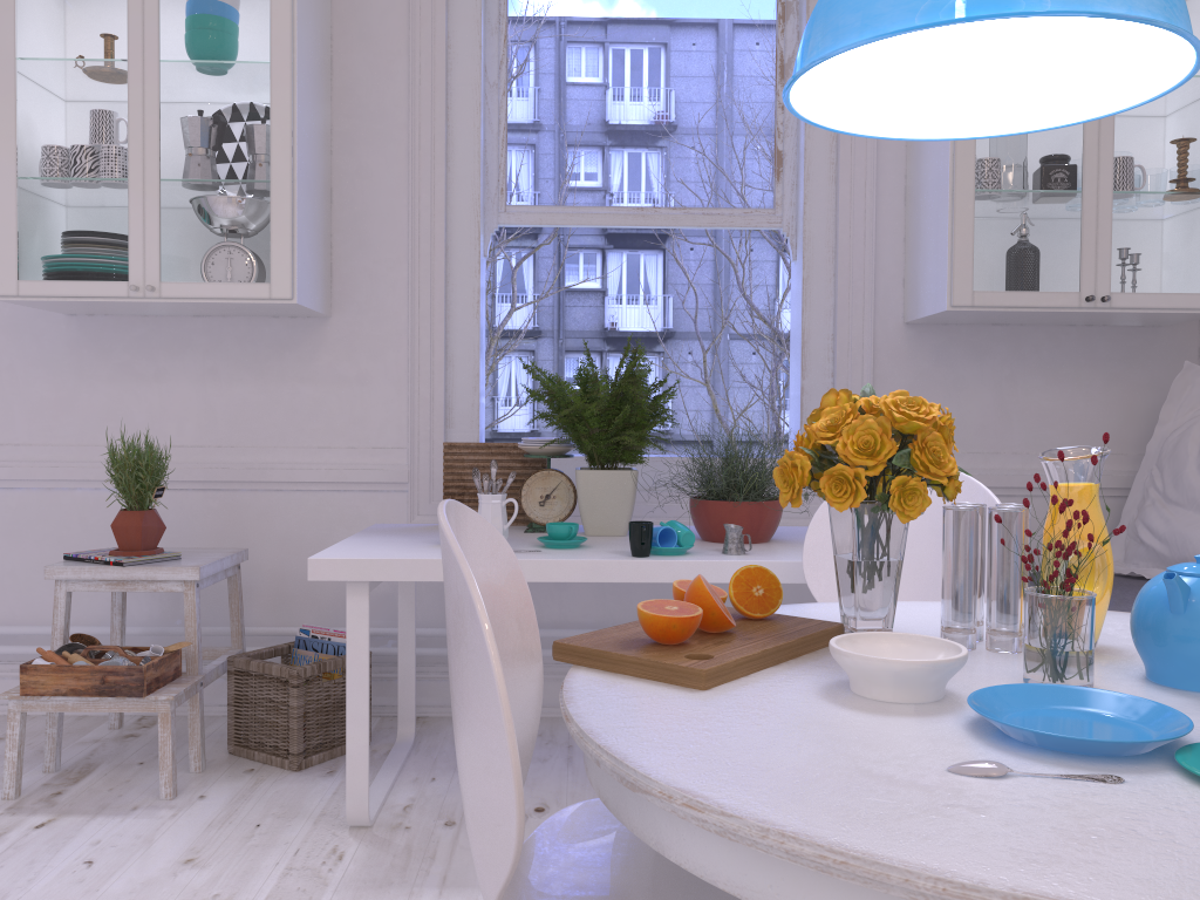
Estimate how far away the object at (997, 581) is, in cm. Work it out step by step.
Edge pixels: (975, 504), (972, 648)
Real size ≈ 19.3 cm
Size in the image = √((975 − 972)² + (648 − 504)²) = 144 px
Focal length ≈ 1040 px
Depth = focal length × real size ÷ size in the image = 1040 × 19.3 ÷ 144 = 139.4 cm
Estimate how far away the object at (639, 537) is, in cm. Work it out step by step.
Edge pixels: (640, 521), (640, 557)
Real size ≈ 8.1 cm
Size in the image = 557 − 521 = 36 px
Depth = focal length × real size ÷ size in the image = 1040 × 8.1 ÷ 36 = 234.0 cm
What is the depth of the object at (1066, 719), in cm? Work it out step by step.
Edge pixels: (967, 700), (1192, 729)
Real size ≈ 21.6 cm
Size in the image = √((1192 − 967)² + (729 − 700)²) = 227 px
Depth = focal length × real size ÷ size in the image = 1040 × 21.6 ÷ 227 = 99.0 cm
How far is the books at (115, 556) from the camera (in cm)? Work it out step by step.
Edge pixels: (63, 557), (181, 556)
Real size ≈ 31.9 cm
Size in the image = √((181 − 63)² + (557 − 556)²) = 118 px
Depth = focal length × real size ÷ size in the image = 1040 × 31.9 ÷ 118 = 281.2 cm
